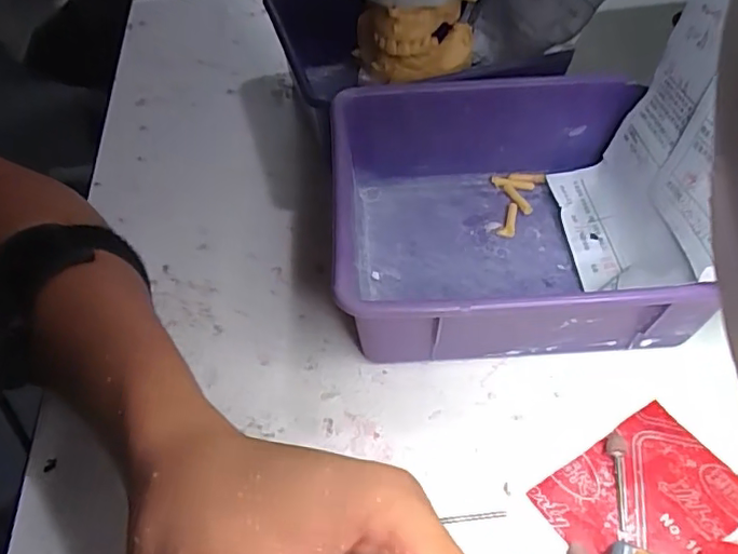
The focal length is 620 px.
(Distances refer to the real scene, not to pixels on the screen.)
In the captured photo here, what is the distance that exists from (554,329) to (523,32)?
0.242 meters

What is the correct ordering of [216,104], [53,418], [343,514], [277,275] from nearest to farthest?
1. [343,514]
2. [53,418]
3. [277,275]
4. [216,104]

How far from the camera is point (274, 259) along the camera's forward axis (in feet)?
1.206

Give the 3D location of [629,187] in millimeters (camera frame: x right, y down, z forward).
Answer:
(149, -51, 354)

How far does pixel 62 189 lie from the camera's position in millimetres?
324

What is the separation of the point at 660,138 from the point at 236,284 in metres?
0.249

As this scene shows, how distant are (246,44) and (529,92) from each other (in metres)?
0.283

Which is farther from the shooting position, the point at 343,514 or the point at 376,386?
the point at 376,386

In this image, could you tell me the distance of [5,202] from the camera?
0.304m

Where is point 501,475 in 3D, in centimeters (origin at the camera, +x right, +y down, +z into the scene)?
(5.9, 8.9, 27.7)

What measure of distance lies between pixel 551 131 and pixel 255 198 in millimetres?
193

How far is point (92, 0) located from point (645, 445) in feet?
4.049

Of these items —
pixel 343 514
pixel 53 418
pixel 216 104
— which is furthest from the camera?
pixel 216 104

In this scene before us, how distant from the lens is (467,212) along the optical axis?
0.381 meters

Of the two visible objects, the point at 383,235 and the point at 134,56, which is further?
the point at 134,56

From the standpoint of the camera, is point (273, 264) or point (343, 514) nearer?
point (343, 514)

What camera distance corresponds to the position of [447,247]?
363 mm

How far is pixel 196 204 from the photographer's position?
409mm

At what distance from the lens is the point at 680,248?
0.303 meters

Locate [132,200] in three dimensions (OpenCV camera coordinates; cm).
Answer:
(-15.8, -5.1, 41.0)

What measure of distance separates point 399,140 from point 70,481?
0.844 ft

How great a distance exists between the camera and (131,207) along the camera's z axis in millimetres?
407

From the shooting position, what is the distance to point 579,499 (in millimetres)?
269
